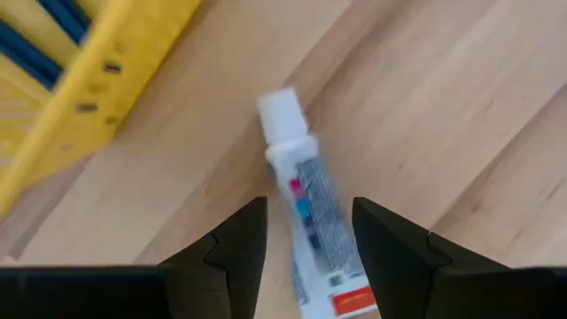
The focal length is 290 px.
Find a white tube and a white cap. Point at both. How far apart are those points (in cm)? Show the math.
White tube: at (333, 292), depth: about 12.4 cm
White cap: at (284, 122), depth: about 10.7 cm
Difference across the image: about 7.4 cm
Depth difference = 12.4 - 10.7 = 1.7 cm
Straight-line distance = sqrt(difference across the image^2 + depth difference^2) = sqrt(7.4^2 + 1.7^2) = 7.6 cm
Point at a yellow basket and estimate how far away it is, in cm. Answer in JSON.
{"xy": [59, 123], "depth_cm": 7.4}
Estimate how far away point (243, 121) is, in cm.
12.3
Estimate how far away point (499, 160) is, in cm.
12.7
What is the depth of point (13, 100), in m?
0.113
